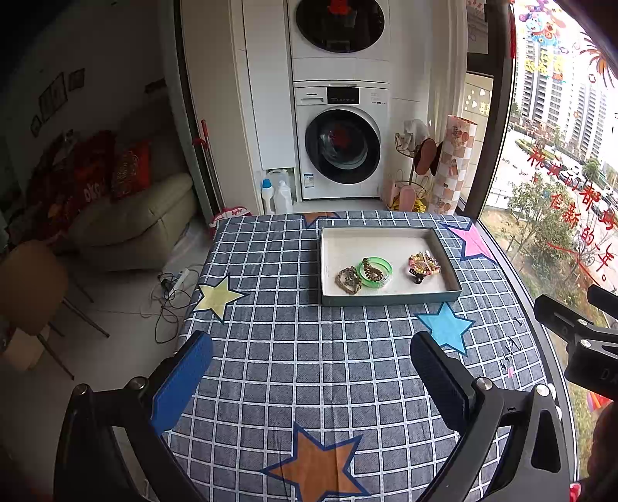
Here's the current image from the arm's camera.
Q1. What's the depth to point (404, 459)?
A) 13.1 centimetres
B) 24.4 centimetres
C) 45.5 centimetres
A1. B

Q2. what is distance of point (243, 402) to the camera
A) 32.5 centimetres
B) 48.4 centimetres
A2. A

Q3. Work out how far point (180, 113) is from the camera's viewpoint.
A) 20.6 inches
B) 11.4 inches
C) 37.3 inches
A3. C

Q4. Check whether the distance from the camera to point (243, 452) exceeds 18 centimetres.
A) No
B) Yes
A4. B

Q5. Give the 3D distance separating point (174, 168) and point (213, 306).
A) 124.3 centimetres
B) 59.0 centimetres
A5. A

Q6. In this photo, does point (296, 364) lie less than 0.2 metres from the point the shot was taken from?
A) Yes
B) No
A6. B

